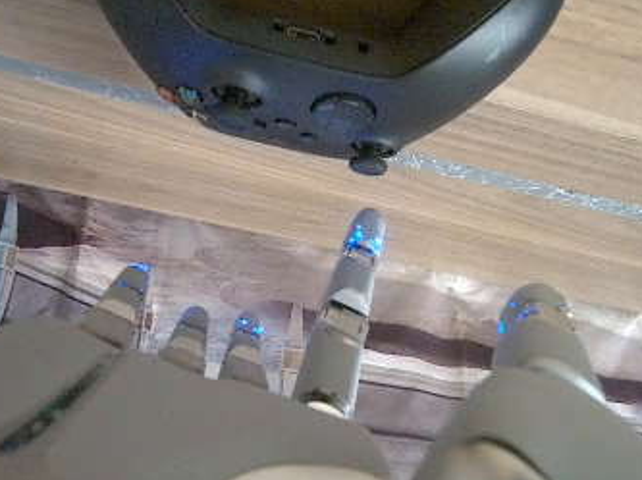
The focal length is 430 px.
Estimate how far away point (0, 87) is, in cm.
29.1
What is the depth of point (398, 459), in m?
0.460
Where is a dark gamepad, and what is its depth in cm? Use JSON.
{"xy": [313, 89], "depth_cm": 15.0}
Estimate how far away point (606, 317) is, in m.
0.600
